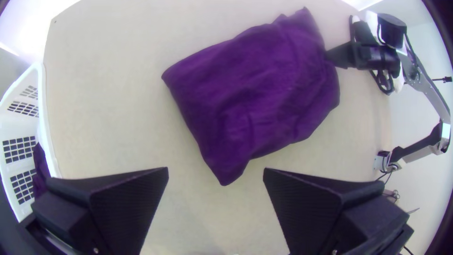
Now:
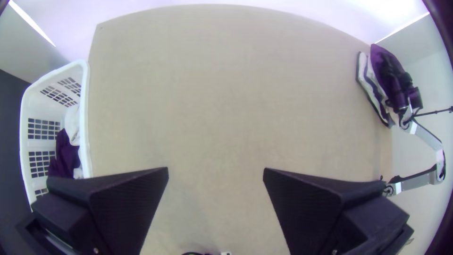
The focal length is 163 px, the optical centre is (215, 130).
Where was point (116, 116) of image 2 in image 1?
[76, 120]
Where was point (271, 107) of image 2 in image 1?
hidden
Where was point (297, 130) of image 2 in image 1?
hidden
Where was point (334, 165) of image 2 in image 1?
[339, 141]
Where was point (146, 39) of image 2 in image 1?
[102, 21]
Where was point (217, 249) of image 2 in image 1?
[222, 253]
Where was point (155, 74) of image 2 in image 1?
[114, 59]
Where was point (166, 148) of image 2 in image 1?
[139, 149]
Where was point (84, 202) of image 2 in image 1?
on the gripper
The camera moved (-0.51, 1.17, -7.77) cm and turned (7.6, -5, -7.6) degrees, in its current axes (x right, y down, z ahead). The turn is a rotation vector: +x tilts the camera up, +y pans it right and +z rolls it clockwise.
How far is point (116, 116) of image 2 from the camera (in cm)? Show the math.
Same point in image 1: (76, 120)
Lens distortion: too large to triangulate
Estimated depth: about 31.1 cm
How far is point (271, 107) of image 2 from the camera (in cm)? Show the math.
Same point in image 1: hidden, so can't triangulate
Estimated depth: about 35.6 cm
